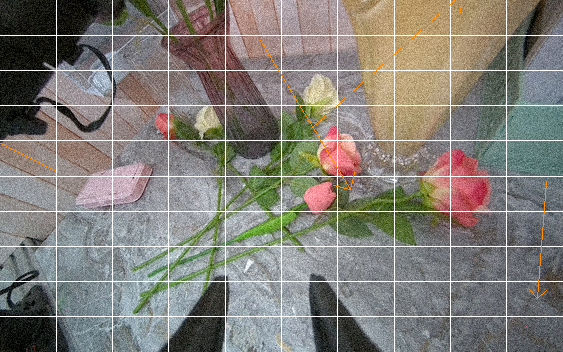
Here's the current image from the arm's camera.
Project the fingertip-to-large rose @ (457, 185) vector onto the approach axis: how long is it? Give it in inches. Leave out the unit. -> 4.5
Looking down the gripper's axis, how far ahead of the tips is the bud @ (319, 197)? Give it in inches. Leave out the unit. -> 6.6
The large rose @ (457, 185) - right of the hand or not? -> Yes
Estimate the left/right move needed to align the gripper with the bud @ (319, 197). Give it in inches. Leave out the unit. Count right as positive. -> +2.6
